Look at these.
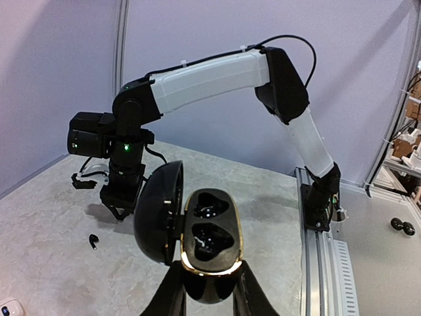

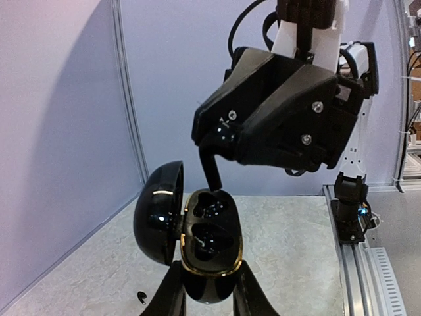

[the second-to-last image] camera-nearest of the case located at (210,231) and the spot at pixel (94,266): The case located at (210,231).
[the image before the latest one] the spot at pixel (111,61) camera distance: 75.9 cm.
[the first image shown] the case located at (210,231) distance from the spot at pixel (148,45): 80.9 cm.
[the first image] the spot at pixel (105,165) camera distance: 39.3 cm.
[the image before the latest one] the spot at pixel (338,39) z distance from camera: 54.9 cm.
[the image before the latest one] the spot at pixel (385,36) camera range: 48.7 cm.
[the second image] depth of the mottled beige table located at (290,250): 48.0 cm.
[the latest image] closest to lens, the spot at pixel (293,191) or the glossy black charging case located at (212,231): The glossy black charging case located at (212,231).
